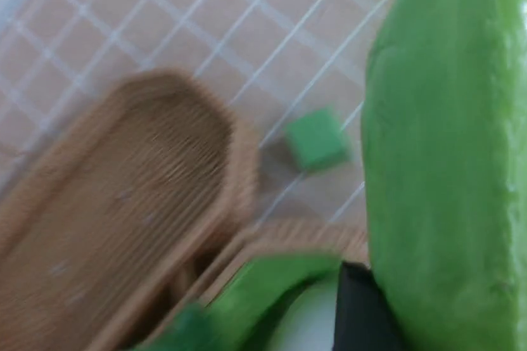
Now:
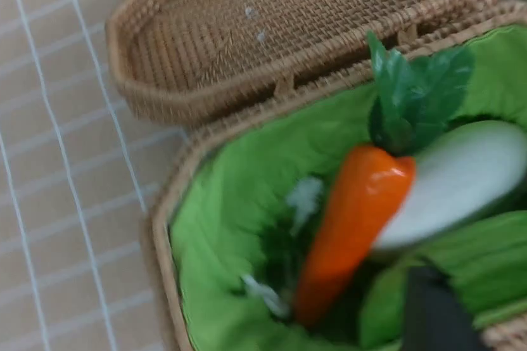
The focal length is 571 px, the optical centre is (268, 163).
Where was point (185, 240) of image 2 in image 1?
out of view
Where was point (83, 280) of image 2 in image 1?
out of view
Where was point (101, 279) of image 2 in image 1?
out of view
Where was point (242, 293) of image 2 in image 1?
out of view
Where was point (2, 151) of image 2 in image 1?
out of view
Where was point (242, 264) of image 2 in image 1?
out of view
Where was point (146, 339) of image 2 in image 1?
out of view
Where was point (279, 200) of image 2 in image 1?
out of view
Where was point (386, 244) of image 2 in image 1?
out of view
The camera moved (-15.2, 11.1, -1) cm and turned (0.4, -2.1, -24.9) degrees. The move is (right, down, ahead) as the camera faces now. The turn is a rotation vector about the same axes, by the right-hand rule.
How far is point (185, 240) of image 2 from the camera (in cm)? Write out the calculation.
In image 1: out of view, so can't triangulate
Estimated depth ≈ 31.2 cm
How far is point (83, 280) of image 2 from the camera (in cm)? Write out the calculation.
In image 1: out of view, so can't triangulate
Estimated depth ≈ 43.5 cm
